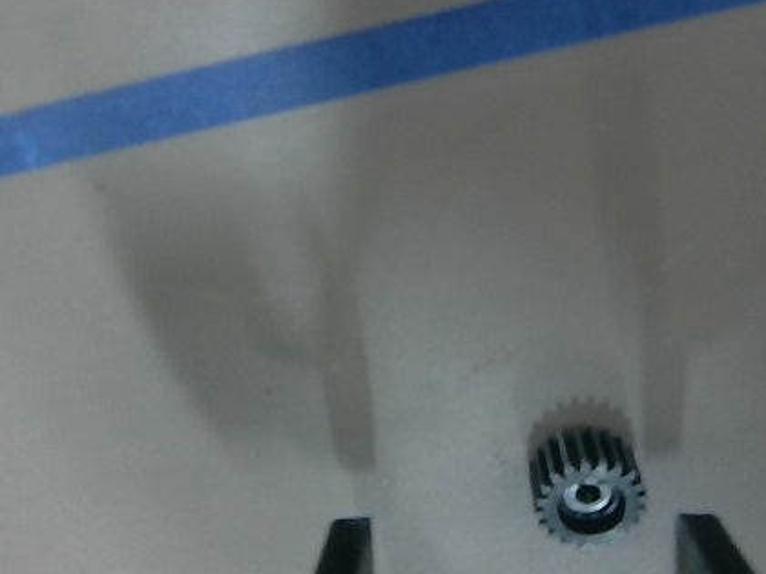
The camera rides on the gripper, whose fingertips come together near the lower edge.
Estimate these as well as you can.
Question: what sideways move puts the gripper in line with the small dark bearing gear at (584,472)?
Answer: Close to 1.2cm right.

